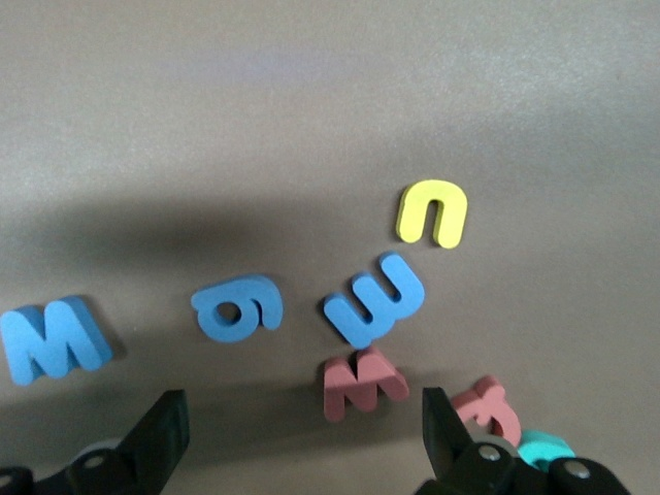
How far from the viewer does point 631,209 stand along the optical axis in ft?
0.49

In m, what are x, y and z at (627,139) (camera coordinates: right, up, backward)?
(0.109, 0.040, -0.146)

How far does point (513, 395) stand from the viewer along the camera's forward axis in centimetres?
16.7

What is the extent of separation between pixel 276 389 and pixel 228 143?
0.10 m

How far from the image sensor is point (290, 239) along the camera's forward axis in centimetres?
15.6

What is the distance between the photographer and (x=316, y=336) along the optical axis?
0.16 meters

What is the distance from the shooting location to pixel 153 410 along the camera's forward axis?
0.13 meters

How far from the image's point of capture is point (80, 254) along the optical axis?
6.28 inches

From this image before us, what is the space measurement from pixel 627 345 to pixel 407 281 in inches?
3.81

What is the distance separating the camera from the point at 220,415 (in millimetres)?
172

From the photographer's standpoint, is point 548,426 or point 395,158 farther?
point 548,426

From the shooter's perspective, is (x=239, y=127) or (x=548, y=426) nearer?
(x=239, y=127)

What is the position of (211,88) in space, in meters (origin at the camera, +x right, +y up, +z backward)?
(-0.044, 0.059, -0.146)

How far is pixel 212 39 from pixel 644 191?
169mm

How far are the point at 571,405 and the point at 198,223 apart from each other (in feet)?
0.56

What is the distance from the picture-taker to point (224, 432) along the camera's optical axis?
0.17m

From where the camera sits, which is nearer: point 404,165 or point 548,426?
point 404,165

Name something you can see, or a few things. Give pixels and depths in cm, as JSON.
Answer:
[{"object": "teal scrap", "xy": [545, 450], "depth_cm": 16.4}, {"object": "red letter", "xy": [490, 408], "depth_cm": 16.2}, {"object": "blue rounded letter", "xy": [238, 308], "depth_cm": 16.0}]
